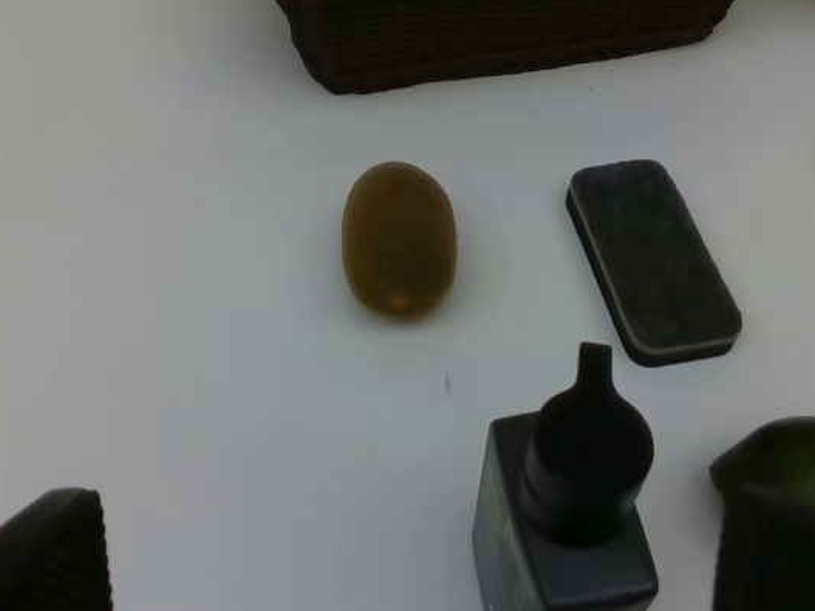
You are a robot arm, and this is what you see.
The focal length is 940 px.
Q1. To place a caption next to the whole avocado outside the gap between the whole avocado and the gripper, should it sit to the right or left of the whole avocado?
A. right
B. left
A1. A

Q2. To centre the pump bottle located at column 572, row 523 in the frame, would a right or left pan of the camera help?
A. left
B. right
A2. B

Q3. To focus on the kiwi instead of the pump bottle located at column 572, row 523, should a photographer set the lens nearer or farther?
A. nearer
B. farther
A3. B

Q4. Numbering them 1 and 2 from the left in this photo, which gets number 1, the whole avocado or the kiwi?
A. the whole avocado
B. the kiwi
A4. B

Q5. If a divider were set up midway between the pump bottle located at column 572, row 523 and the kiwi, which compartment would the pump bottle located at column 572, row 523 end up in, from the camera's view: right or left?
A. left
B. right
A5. B

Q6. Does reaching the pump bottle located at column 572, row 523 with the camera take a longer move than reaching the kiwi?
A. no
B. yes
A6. A

